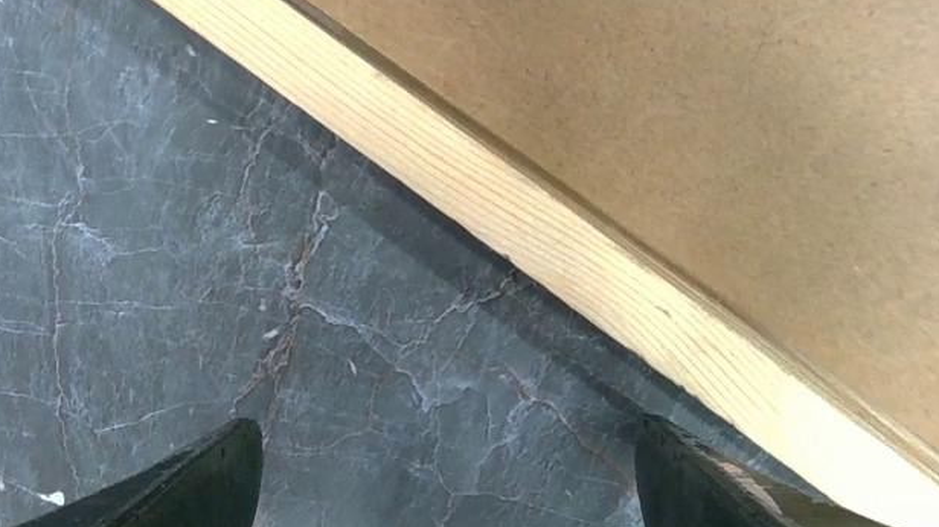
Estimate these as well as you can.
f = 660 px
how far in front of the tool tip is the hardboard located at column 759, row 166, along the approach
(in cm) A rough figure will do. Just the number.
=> 3
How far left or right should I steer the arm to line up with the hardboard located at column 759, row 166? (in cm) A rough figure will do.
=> 6 to the right
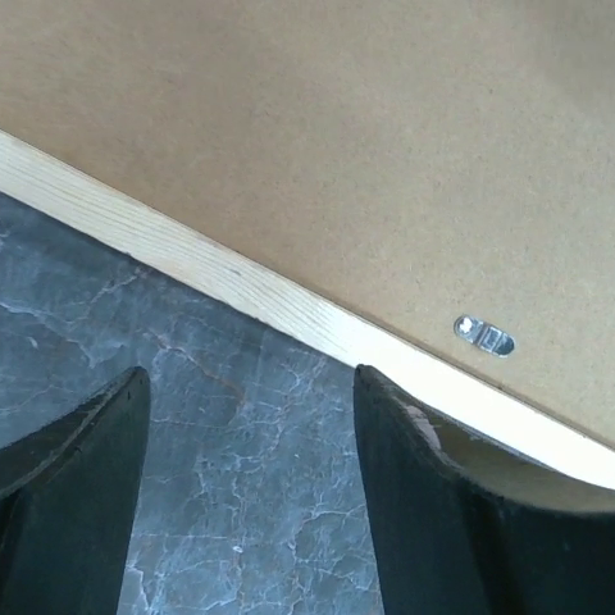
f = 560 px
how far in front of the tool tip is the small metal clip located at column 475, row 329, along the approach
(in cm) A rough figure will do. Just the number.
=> 3
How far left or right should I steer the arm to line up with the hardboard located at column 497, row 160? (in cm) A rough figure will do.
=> 8 to the right
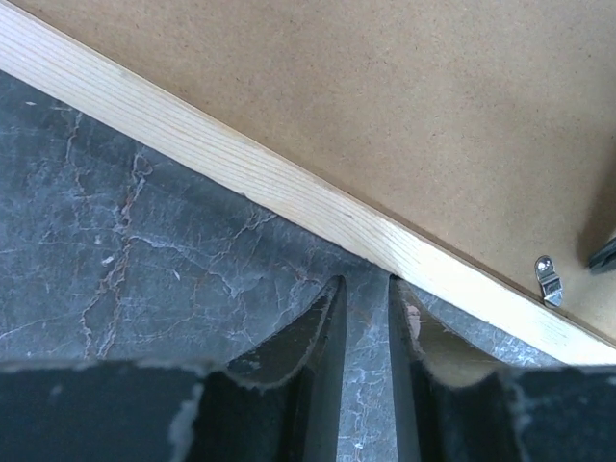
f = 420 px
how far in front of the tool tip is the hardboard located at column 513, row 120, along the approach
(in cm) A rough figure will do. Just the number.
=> 4
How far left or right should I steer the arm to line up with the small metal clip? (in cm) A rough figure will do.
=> 7 to the right
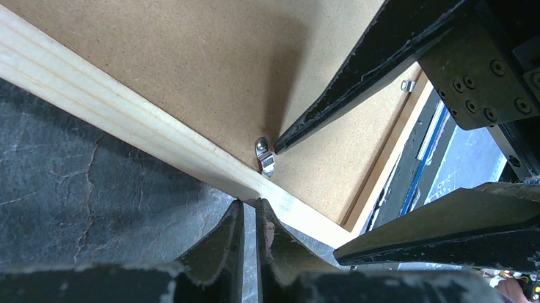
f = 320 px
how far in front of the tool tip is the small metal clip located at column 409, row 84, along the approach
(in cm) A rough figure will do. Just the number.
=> 11
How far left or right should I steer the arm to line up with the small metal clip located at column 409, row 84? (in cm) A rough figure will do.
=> 12 to the right
